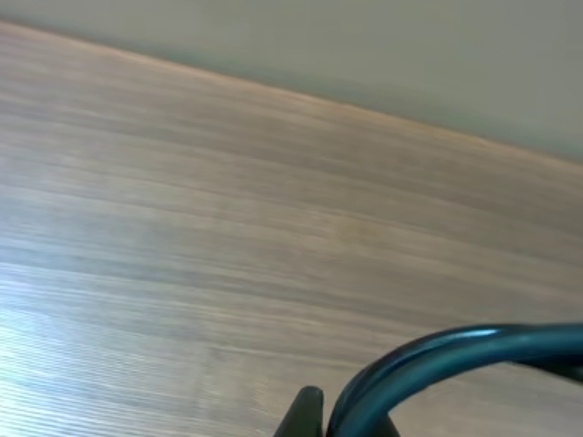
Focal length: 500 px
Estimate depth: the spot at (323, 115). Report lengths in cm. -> 52.6 cm, roughly.
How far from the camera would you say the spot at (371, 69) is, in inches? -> 20.2 in or so.
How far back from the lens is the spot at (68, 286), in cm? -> Its depth is about 39.9 cm.
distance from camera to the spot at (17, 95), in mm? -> I'd say 494 mm.
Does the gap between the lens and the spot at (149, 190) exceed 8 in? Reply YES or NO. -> YES.
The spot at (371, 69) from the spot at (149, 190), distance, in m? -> Just about 0.251 m.
